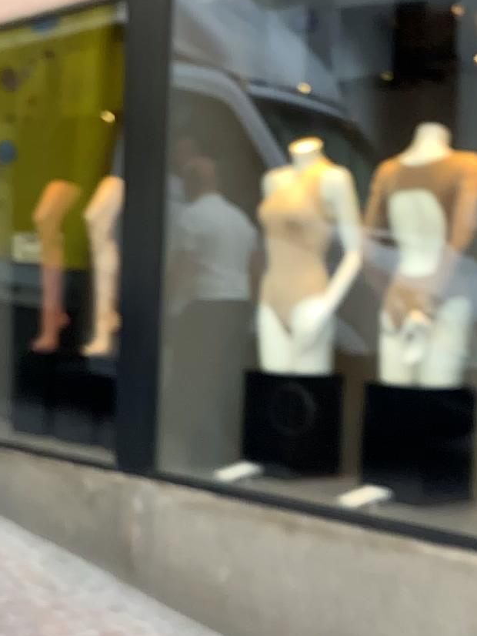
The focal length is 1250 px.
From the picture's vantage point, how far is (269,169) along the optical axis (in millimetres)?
4715

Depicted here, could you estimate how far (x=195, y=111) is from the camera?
4786 millimetres

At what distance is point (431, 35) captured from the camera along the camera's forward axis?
14.9ft

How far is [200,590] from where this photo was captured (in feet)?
14.4

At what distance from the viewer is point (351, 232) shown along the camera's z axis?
4.69 m

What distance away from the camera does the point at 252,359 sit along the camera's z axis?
481 cm

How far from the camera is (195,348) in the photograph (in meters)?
4.84

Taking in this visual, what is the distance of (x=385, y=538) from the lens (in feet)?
12.3
